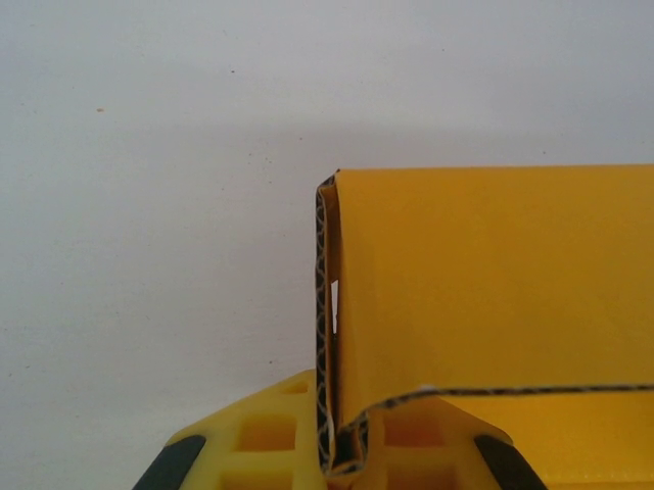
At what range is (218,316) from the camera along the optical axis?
199 millimetres

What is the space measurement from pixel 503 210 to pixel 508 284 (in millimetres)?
17

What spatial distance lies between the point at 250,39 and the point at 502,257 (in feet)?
0.870

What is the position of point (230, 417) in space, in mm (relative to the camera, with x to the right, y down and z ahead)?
(-16, 30, 70)

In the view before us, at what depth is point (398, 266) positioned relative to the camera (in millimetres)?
70

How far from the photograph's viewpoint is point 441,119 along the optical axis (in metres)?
0.284

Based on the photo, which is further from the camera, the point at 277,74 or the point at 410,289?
the point at 277,74

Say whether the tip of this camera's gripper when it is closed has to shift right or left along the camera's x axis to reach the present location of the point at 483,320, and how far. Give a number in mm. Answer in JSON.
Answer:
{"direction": "right", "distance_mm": 23}

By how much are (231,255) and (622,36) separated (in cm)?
42.2

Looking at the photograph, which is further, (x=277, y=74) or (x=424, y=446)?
(x=277, y=74)

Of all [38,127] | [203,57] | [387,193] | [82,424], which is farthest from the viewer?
[203,57]

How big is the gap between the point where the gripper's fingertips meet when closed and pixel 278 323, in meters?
0.114

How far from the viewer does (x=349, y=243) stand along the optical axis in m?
0.074

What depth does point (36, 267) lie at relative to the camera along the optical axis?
0.625ft

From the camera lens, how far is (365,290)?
0.068 meters

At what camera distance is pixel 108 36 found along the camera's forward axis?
253 mm

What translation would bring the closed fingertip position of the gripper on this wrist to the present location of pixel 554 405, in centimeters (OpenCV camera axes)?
(8.0, 2.2, 4.8)

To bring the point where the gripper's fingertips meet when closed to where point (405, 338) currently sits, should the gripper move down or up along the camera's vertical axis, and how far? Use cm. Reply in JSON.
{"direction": "up", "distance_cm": 2.0}

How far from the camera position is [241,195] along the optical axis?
8.98 inches

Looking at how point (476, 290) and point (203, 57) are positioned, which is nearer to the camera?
point (476, 290)

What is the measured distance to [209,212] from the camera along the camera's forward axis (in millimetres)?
220

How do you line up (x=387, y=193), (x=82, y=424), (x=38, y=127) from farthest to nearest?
1. (x=38, y=127)
2. (x=82, y=424)
3. (x=387, y=193)

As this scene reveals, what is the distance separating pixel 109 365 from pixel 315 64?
22.6 cm

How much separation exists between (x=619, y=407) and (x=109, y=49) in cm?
31.9

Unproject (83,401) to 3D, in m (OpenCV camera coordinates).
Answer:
(-0.105, 0.068, 0.173)

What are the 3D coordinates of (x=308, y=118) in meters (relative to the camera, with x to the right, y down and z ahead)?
(-0.010, -0.082, 0.259)

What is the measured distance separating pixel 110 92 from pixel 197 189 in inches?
3.30
